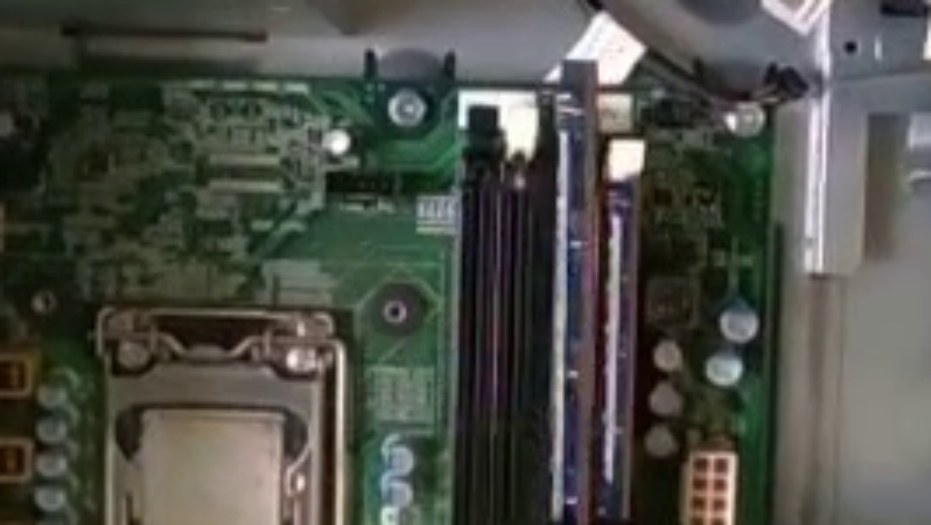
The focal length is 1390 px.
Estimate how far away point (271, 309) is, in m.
0.29
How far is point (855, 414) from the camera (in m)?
0.32
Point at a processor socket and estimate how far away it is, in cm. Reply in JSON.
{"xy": [229, 400], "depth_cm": 29.3}
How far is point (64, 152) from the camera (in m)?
0.29
